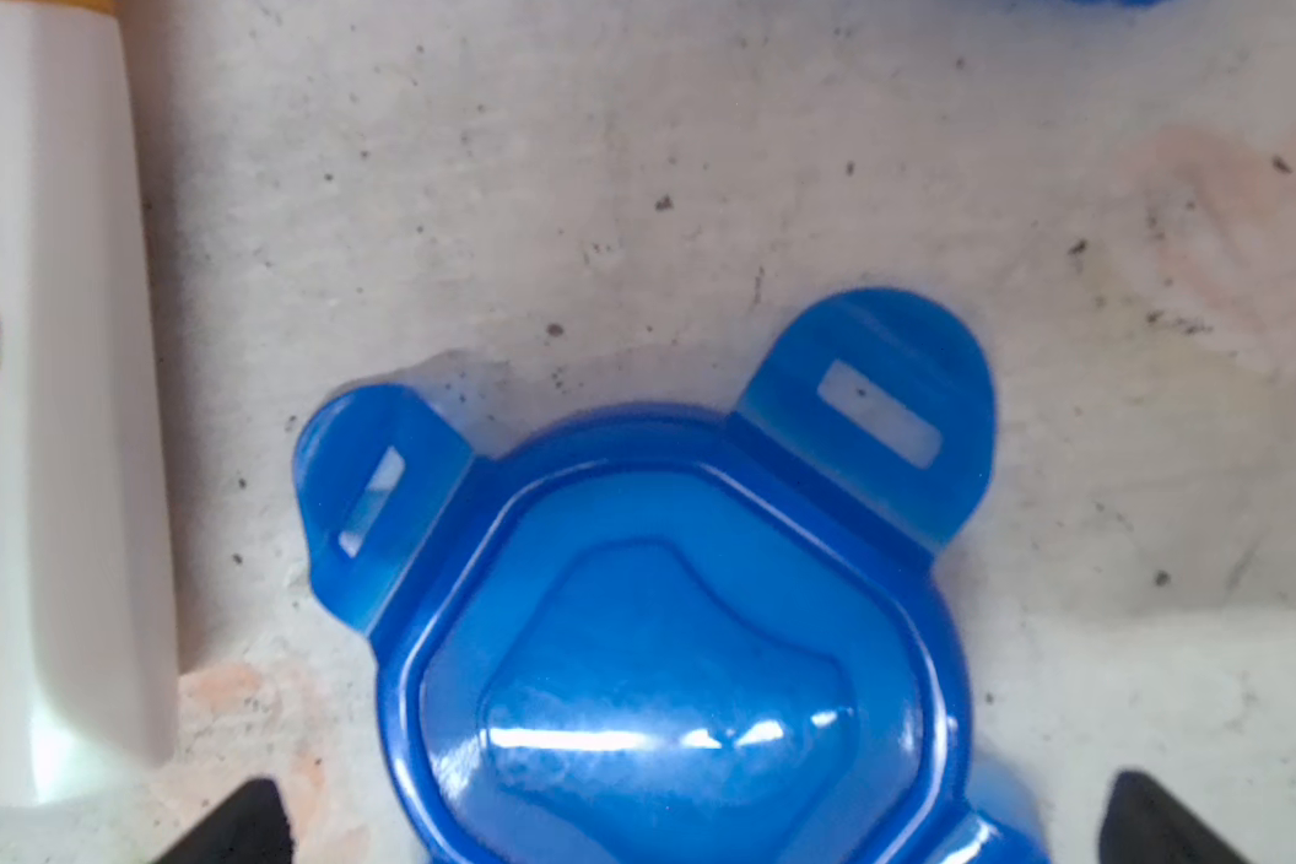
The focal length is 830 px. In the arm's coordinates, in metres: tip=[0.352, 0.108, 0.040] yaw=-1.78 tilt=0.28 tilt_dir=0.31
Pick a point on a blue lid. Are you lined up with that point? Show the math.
Blue lid: pixel (670, 667)
Spot straight below the gripper: (717, 684)
Gap right in the picture ≈ -0.006 m
Gap up in the picture ≈ 0.002 m
Picture right, in the arm's axes = (cos(yaw), sin(yaw)) = (cos(-1.78), sin(-1.78)) = (-0.208, -0.978)
Picture up, in the arm's axes = (-sin(yaw), cos(yaw)) = (0.978, -0.208)
Move = gap right * picture right + gap up * picture up = -0.006 * (-0.208, -0.978) + 0.002 * (0.978, -0.208) = (0.003, 0.005) m
Target = tip + move = (0.352, 0.108) + (0.003, 0.005) = (0.355, 0.113) m
Distance to move = sqrt(0.003^2 + 0.005^2) = 0.006 m
Lined up (within 0.02 m)? 0.006 < 0.02, so yes
